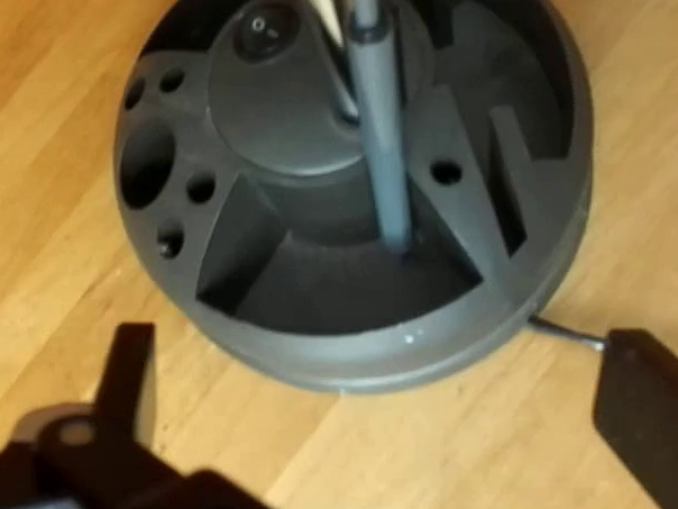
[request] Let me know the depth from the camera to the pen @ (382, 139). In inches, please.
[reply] 8.4 in
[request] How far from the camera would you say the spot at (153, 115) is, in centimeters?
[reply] 26.4 cm
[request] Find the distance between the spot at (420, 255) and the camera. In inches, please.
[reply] 10.4 in
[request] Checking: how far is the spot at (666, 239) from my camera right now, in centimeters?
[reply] 30.6 cm
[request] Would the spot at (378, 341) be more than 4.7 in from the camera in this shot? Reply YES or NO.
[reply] YES
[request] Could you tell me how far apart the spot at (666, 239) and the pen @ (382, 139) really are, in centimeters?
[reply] 14.0 cm
